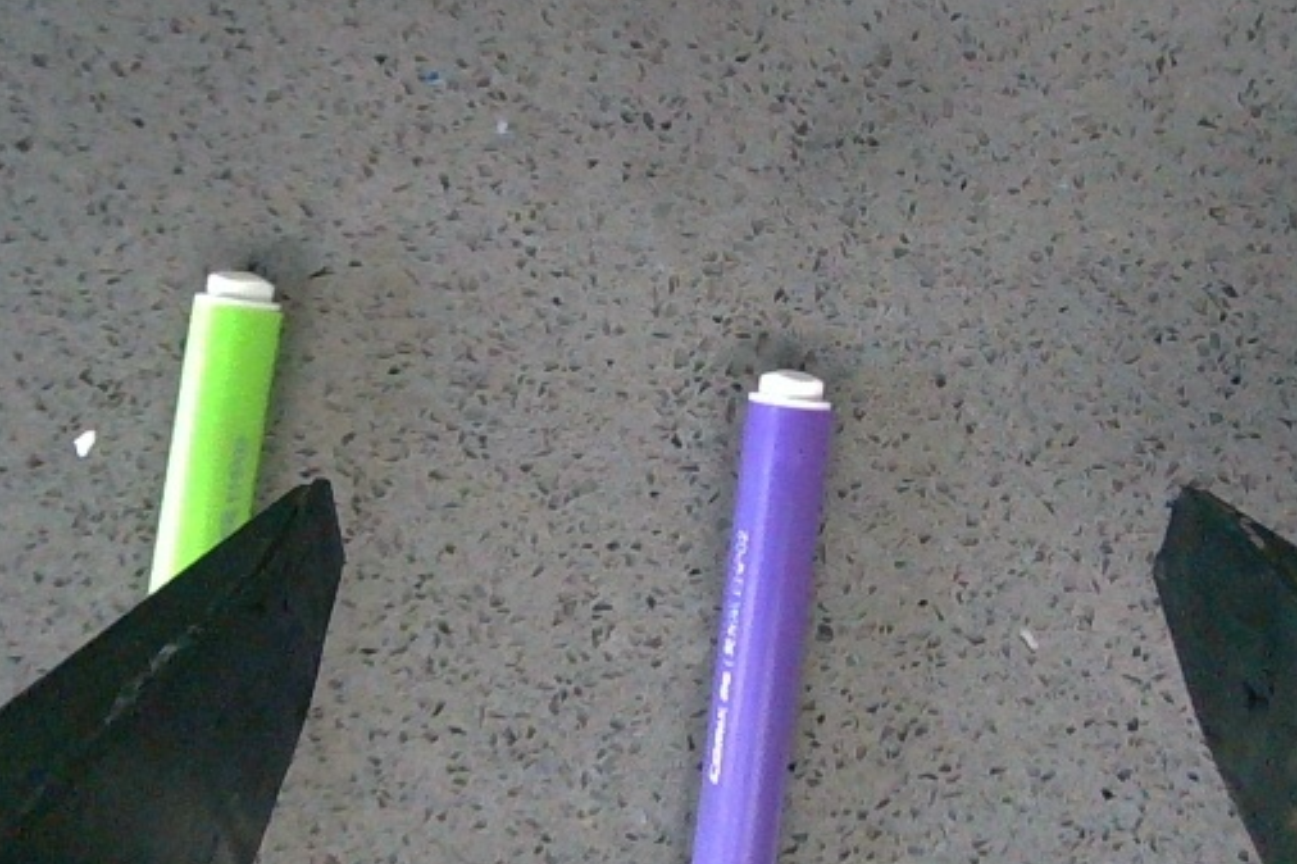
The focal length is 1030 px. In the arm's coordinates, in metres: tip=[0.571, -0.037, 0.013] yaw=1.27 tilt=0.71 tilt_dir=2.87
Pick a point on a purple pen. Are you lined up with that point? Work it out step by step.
Purple pen: at (760, 629)
Spot straight below the gripper: (699, 517)
Gap right in the picture ≈ 0.011 m
Gap up in the picture ≈ -0.020 m
Picture right, in the arm's axes = (cos(yaw), sin(yaw)) = (cos(1.27), sin(1.27)) = (0.296, 0.955)
Picture up, in the arm's axes = (-sin(yaw), cos(yaw)) = (-0.955, 0.296)
Move = gap right · picture right + gap up · picture up = 0.011 · (0.296, 0.955) + (-0.020) · (-0.955, 0.296) = (0.022, 0.005) m
Goal = tip + move = (0.571, -0.037) + (0.022, 0.005) = (0.593, -0.032) m
Length of the move = √(0.022² + 0.005²) = 0.023 m
Lined up (within 0.02 m)? 0.023 ≥ 0.02, so no
